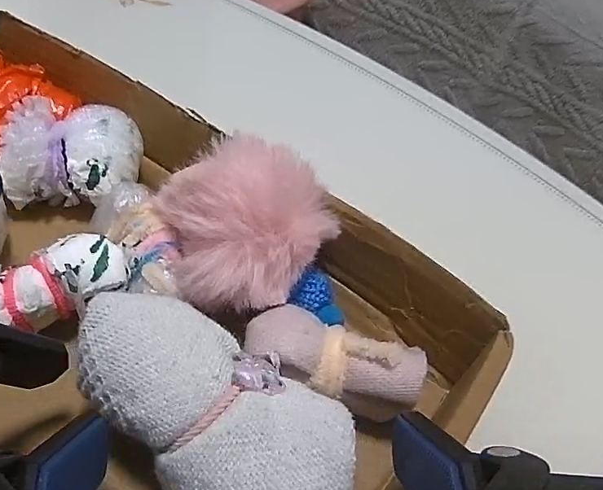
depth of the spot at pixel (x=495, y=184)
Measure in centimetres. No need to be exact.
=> Roughly 35 centimetres
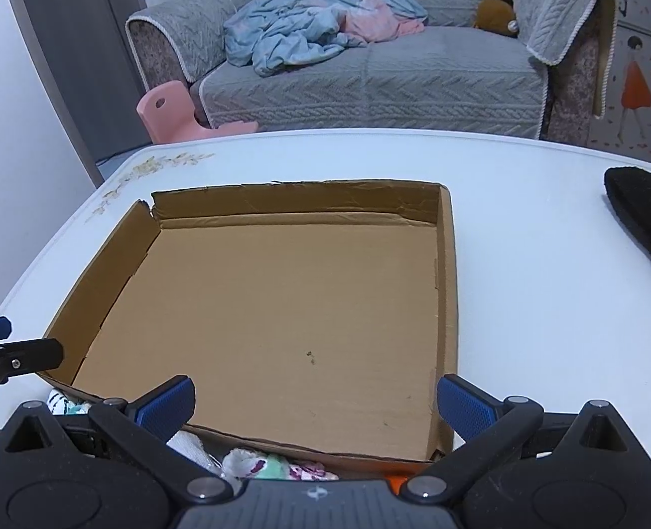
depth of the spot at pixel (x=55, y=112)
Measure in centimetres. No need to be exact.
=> Roughly 114 centimetres
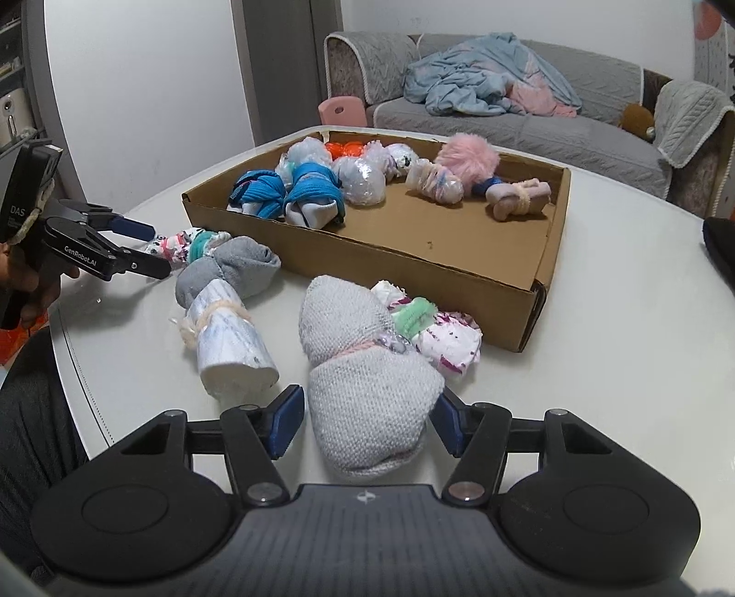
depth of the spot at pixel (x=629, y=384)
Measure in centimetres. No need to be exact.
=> Roughly 16 centimetres
